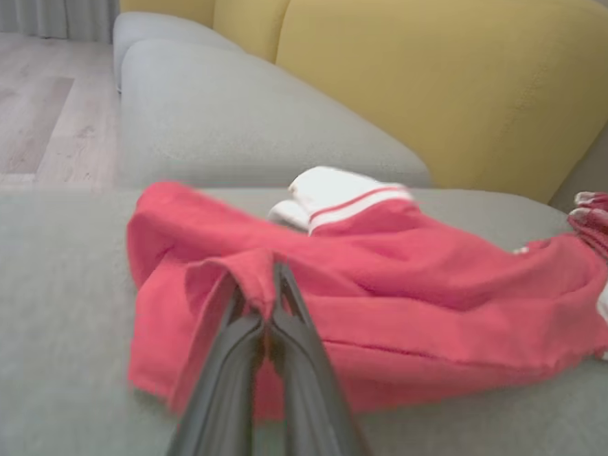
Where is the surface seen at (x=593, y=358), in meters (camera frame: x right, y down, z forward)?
(0.201, 0.091, 0.244)

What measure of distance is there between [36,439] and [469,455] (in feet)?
0.615

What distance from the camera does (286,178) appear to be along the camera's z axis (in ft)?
1.749

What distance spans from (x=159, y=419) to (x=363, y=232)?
169 mm

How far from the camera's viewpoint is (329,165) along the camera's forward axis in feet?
1.894

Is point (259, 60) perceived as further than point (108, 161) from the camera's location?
Yes

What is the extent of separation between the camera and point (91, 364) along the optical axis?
14.2 cm

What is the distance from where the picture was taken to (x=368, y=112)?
3.096ft

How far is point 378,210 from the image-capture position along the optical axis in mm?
236

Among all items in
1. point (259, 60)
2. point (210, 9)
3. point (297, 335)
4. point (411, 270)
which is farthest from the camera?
point (210, 9)

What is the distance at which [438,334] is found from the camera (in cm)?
14.8

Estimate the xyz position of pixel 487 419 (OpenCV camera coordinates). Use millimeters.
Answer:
(94, 99, 176)

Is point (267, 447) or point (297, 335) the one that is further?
point (267, 447)

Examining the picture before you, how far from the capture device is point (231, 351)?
0.069m

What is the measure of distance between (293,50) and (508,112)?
36.97 inches

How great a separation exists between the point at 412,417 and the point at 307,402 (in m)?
0.131

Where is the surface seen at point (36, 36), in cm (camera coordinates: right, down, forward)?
(-217.8, -158.8, 252.9)

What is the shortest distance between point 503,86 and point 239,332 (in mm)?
738

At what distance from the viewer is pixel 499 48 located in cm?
65.2

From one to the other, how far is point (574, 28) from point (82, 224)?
0.778 meters

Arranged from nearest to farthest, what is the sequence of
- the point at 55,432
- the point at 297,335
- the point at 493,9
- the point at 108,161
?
the point at 297,335 < the point at 55,432 < the point at 493,9 < the point at 108,161

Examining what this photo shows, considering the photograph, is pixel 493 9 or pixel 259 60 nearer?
pixel 493 9

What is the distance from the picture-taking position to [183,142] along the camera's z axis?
49.6cm
